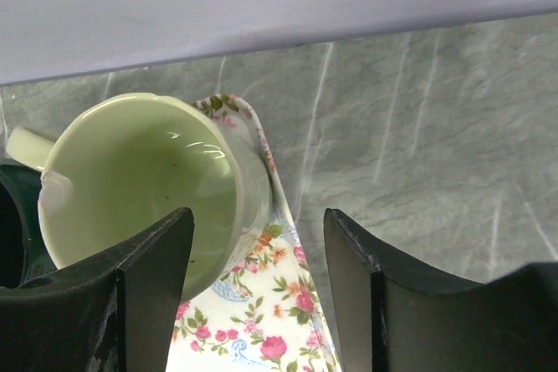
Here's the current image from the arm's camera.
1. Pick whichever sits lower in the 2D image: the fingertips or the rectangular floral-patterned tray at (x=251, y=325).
The rectangular floral-patterned tray at (x=251, y=325).
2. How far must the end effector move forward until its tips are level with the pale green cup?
4.2 cm.
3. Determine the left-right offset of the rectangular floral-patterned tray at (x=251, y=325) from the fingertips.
0.7 cm left.
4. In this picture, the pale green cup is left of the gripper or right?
Left.
